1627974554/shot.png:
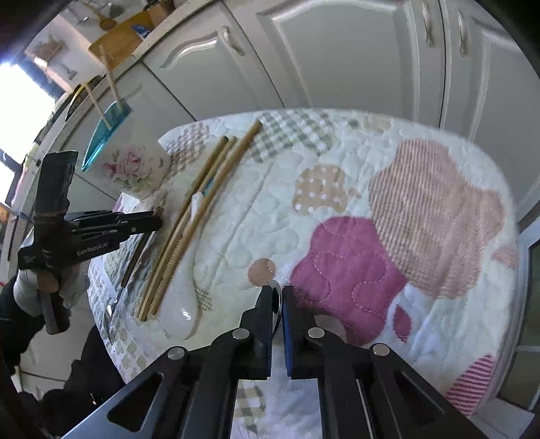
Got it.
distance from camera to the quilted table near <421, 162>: 5 in.
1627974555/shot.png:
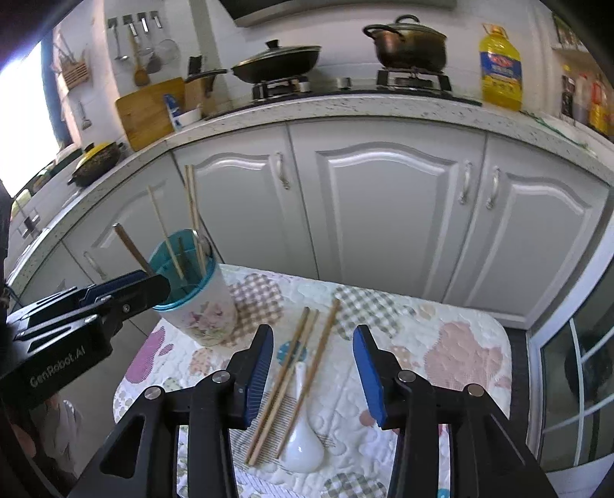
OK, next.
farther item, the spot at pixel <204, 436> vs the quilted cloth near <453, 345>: The quilted cloth near <453, 345>.
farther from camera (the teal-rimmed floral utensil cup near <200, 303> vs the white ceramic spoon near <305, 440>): The teal-rimmed floral utensil cup.
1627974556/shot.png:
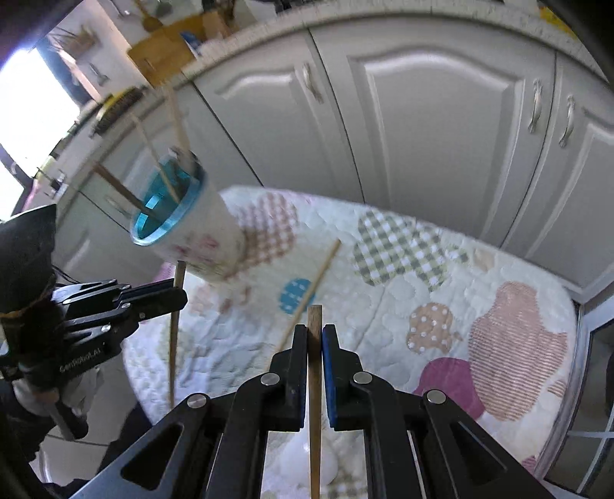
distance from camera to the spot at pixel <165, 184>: 10 in.
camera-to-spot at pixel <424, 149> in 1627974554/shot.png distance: 5 in.
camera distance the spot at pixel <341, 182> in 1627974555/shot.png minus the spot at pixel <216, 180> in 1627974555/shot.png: -5 in.
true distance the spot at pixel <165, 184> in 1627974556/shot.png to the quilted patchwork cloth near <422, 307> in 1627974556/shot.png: 14 in.
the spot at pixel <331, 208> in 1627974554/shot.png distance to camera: 6 in.
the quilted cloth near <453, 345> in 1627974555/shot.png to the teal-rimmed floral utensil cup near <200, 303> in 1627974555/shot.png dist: 13 in.
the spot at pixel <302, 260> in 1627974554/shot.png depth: 6 in.
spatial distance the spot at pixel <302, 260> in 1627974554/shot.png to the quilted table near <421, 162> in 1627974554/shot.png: 5 in.
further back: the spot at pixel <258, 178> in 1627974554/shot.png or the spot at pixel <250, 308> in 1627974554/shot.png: The spot at pixel <258, 178> in 1627974554/shot.png.
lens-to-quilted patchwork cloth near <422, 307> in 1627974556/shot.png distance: 8 in.
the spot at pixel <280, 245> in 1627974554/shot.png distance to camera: 6 in.
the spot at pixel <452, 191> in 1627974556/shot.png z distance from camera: 19 in.
